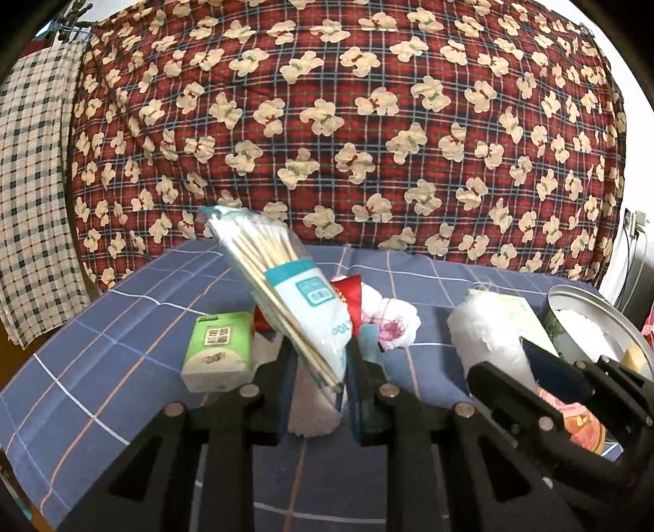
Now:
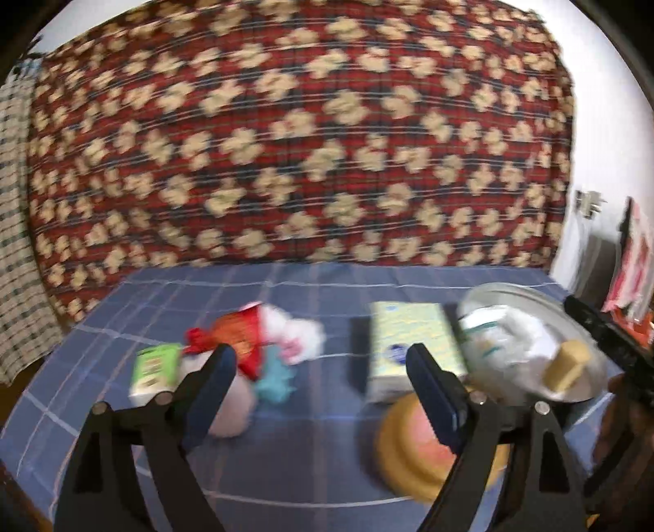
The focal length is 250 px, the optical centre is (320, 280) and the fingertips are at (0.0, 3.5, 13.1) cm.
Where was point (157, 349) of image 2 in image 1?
[221, 317]
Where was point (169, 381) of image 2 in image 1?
[240, 359]
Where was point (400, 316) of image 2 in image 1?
[497, 305]
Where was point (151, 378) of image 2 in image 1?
[215, 353]
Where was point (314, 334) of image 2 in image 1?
[413, 316]
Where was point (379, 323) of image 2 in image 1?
[478, 311]
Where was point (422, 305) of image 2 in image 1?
[514, 298]
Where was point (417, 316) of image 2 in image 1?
[513, 308]
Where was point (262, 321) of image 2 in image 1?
[361, 295]
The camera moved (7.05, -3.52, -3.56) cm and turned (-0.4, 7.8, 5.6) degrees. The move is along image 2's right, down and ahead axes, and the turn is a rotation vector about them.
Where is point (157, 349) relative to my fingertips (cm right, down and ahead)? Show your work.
In image 1: (221, 317)
Lens distortion: too large to triangulate
Estimated depth ≈ 21.9 cm
Right of the camera ≈ -17.3 cm
Down from the camera ≈ 7.4 cm
Offset = (right, down, depth) − fingertips = (-17.3, 7.4, 21.9) − (0.0, 3.5, 13.1) = (-17.3, 3.9, 8.8) cm
Would closing now pinch that exact spot? no
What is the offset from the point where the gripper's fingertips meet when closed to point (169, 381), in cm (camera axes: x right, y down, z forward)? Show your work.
In image 1: (240, 359)
Lens distortion: too large to triangulate
Estimated depth ≈ 18.2 cm
Right of the camera ≈ -13.6 cm
Down from the camera ≈ 9.1 cm
Offset = (right, down, depth) − fingertips = (-13.6, 9.1, 18.2) − (0.0, 3.5, 13.1) = (-13.6, 5.6, 5.1) cm
Would closing now pinch that exact spot? no
